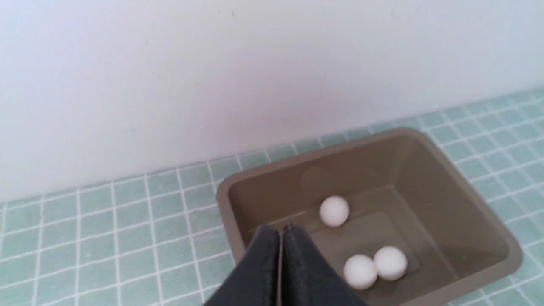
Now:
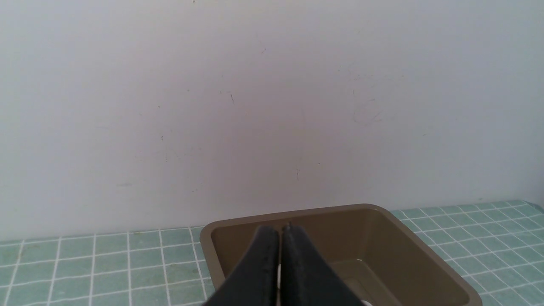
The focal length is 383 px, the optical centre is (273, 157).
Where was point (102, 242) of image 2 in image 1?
[120, 191]
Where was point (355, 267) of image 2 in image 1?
[386, 197]
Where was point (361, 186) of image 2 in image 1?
[392, 101]
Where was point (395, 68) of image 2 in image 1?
out of view
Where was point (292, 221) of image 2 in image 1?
[315, 161]
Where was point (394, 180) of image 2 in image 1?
[430, 90]
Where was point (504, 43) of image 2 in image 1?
out of view
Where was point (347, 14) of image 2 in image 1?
out of view
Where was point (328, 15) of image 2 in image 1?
out of view
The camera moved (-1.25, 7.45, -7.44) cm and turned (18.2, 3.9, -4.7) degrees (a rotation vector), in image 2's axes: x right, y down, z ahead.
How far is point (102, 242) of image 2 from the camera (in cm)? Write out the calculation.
In image 1: (120, 191)
Lens distortion: small
Corrected for the turn = (120, 191) rotated by (-18.2, -3.9, 4.7) degrees = (67, 309)
Disparity in y = 309 − 242 = 67 px
Pixels from centre = 309 − 157 = 152 px
Depth = (focal length × move down − pixels from centre × move ahead) / disparity = (383 × 7.45 − 152 × (-7.44)) / 67 = (2853.35 − (-1130.88)) / 67 = 3984.23 / 67 = 59.5 cm
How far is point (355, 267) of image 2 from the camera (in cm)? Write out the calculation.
In image 1: (386, 197)
Lens distortion: small
Corrected for the turn = (386, 197) rotated by (-18.2, -3.9, 4.7) degrees = (358, 336)
Disparity in y = 336 − 267 = 69 px
Pixels from centre = 336 − 157 = 179 px
Depth = (focal length × move down − pixels from centre × move ahead) / disparity = (383 × 7.45 − 179 × (-7.44)) / 69 = (2853.35 − (-1331.76)) / 69 = 4185.11 / 69 = 60.7 cm
